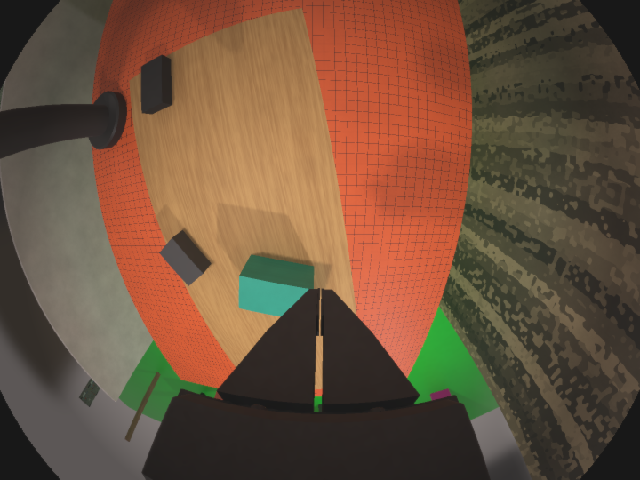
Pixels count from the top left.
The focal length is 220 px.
- Tell me whether the jaws would still fall short of the block near (185, 258) once pushed 20 centimeters along their axis.
A) Yes B) No
- B
- What translation, sideways and vertical only, points the jaws at the box near (156, 84)?
A) 20 centimeters to the right / 19 centimeters down B) 20 centimeters to the right / 19 centimeters up C) 20 centimeters to the left / 19 centimeters up D) 20 centimeters to the left / 19 centimeters down
- C
- to point at the spot at (188, 69) how must the gripper move in left right and up down
A) 16 centimeters to the left / 21 centimeters up B) 16 centimeters to the right / 21 centimeters up C) 16 centimeters to the left / 21 centimeters down D) 16 centimeters to the right / 21 centimeters down
- A
- Tool tip moves 30 centimeters along its heading. Still short of the spot at (188, 69) afterwards?
A) Yes B) No
- B
- Relative to the gripper, how far over to the left or right is the block near (185, 258)?
A) 18 centimeters to the left B) 18 centimeters to the right
- A
- After going 8 centimeters forward, am I still short of the box near (156, 84)?
A) Yes B) No
- A
- How far is the spot at (212, 68) from the tool's pointing line, up or down, in the wrist camera image?
A) 20 centimeters up B) 20 centimeters down
- A
